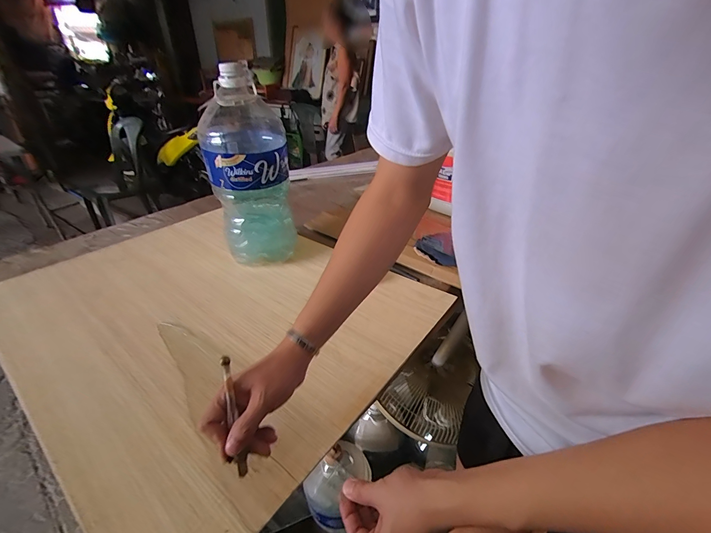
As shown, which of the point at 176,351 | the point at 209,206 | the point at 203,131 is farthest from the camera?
the point at 209,206

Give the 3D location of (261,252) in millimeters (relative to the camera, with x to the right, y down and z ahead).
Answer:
(-212, -31, 763)

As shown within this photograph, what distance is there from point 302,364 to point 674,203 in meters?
0.37

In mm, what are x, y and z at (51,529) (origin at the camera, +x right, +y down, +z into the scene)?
(-913, 789, 1009)

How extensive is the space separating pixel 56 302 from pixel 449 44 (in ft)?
2.73

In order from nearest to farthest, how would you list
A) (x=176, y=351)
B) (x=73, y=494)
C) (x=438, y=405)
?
(x=73, y=494)
(x=176, y=351)
(x=438, y=405)

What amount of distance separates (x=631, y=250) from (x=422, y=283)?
0.55 m

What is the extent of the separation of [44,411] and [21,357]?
15.6cm

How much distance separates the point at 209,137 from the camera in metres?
0.62

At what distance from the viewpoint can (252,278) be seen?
75.2 centimetres

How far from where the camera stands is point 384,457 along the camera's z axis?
36.17 inches

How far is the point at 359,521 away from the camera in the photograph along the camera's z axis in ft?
1.17

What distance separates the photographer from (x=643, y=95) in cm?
14.4

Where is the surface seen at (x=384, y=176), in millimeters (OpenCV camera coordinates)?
(36, -110, 412)

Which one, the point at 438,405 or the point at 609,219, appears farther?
the point at 438,405

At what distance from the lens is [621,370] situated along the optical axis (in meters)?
0.23

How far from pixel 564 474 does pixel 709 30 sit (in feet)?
0.93

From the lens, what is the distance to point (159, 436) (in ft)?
1.47

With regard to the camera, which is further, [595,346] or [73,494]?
[73,494]

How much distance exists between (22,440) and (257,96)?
1.54m

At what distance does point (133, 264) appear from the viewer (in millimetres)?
817

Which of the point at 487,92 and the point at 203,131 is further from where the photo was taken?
the point at 203,131

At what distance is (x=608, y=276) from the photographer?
190mm
